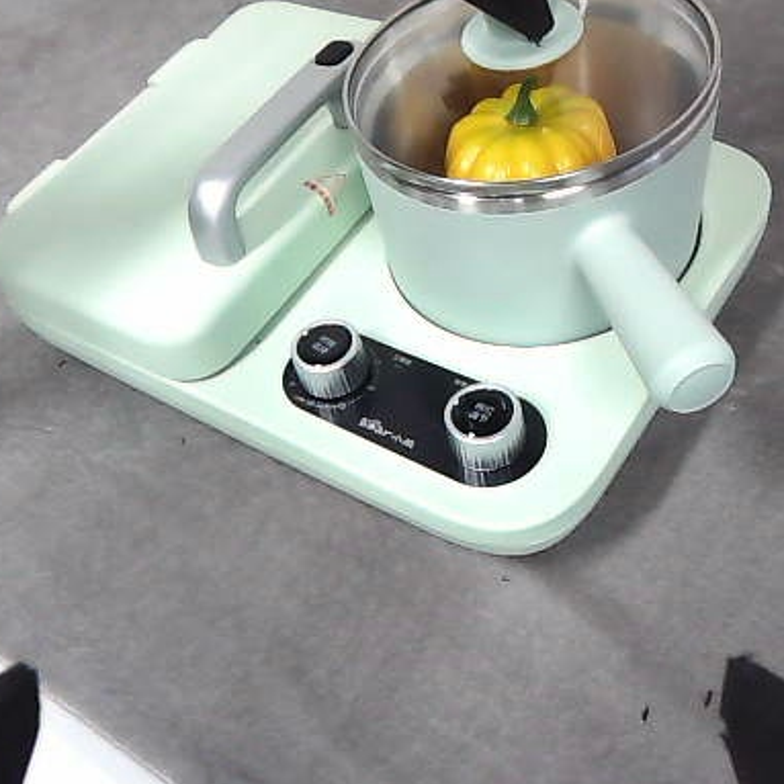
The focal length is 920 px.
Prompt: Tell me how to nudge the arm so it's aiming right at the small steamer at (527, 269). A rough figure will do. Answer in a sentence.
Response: Getting the TCP in line with the small steamer at (527, 269) takes 6cm to the right and 1cm up.

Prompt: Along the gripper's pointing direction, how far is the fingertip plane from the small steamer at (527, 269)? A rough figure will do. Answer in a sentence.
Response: Looking down the gripper's axis, the fingertips are behind the small steamer at (527, 269) by 28cm.

